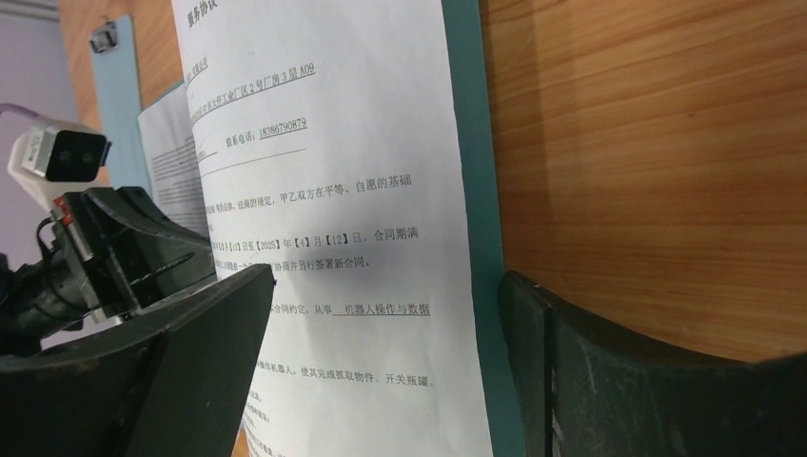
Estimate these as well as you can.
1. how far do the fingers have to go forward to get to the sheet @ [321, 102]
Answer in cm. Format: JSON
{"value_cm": 7}
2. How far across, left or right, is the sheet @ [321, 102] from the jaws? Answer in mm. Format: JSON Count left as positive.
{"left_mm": 30}
